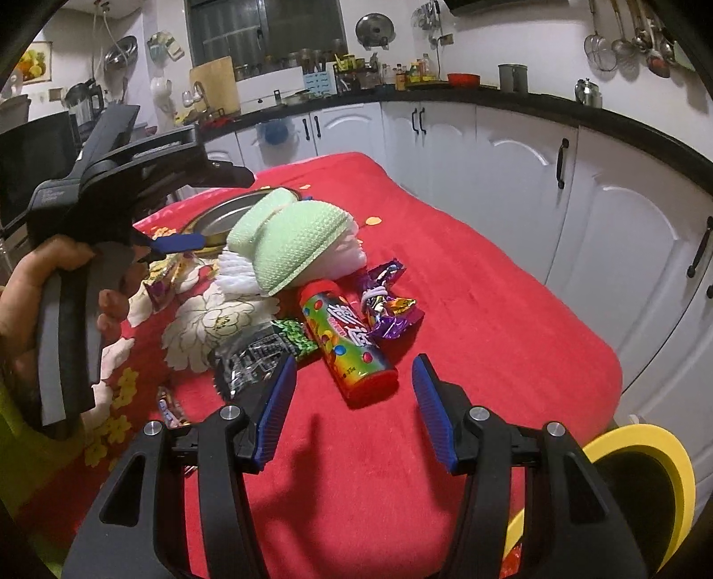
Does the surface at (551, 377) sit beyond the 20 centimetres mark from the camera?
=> no
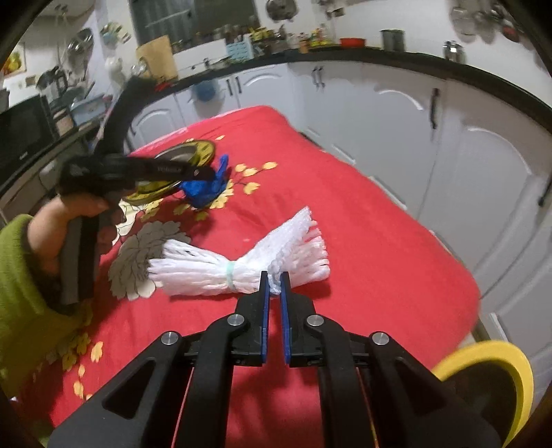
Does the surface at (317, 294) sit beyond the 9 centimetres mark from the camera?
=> yes
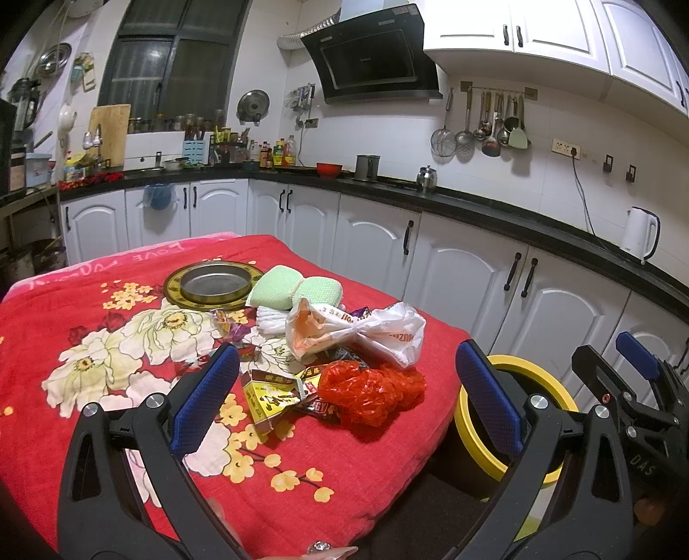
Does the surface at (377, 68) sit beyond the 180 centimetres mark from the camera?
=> no
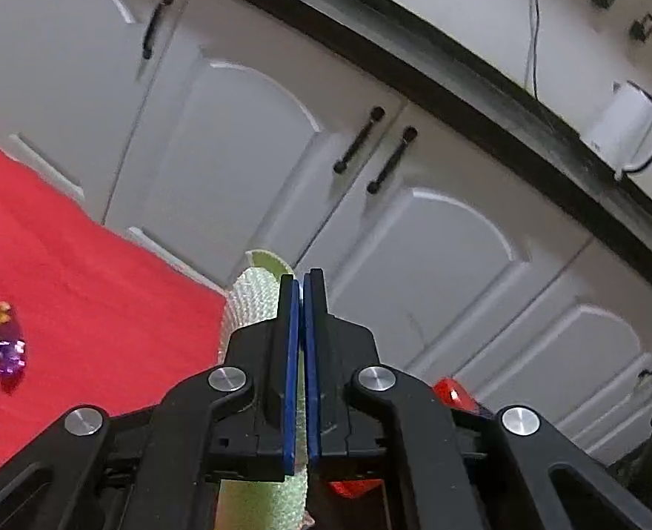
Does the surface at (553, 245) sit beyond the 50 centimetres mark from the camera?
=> yes
